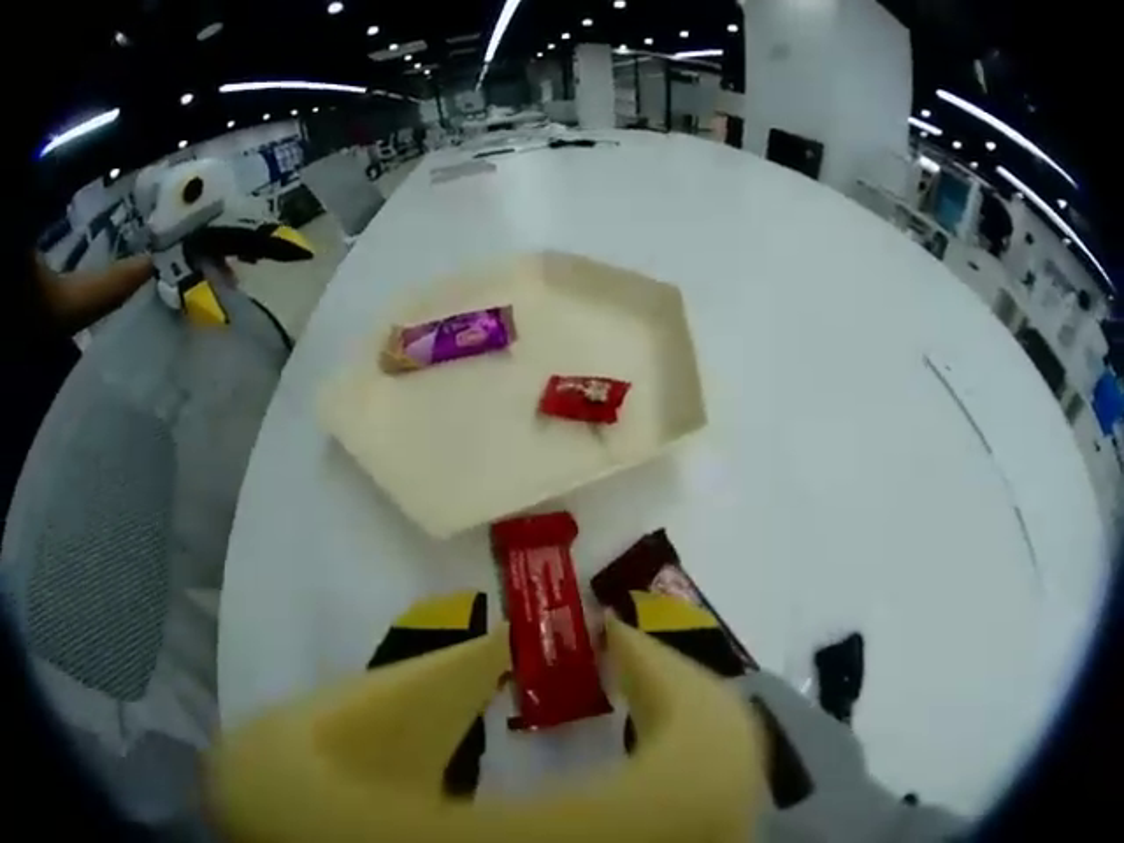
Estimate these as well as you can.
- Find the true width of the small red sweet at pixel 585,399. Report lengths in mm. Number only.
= 22
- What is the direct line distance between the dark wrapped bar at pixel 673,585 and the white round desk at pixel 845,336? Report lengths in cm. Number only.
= 26.2
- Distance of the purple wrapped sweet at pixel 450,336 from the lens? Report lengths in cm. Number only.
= 21.6
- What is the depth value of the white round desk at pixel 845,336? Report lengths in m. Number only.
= 0.229
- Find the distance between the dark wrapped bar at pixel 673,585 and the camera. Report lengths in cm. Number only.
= 12.6
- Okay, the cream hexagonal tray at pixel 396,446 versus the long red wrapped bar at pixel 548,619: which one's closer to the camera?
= long red wrapped bar
